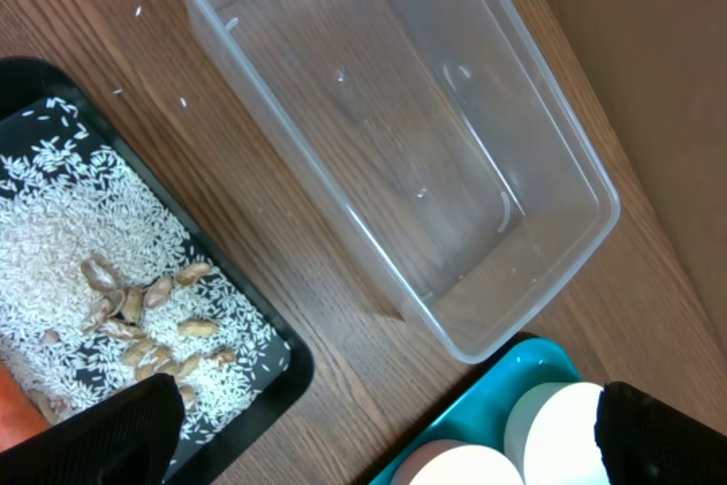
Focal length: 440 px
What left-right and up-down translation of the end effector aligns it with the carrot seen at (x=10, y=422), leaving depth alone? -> Left: 22.0 cm, down: 13.1 cm.
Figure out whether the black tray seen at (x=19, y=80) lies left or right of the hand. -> Left.
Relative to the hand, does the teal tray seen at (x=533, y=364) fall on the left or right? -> Right.
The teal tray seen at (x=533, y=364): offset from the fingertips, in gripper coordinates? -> Right: 13.8 cm, down: 21.8 cm, forward: 25.7 cm.
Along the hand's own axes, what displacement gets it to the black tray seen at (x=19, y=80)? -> Left: 22.3 cm, up: 4.6 cm, forward: 20.5 cm.
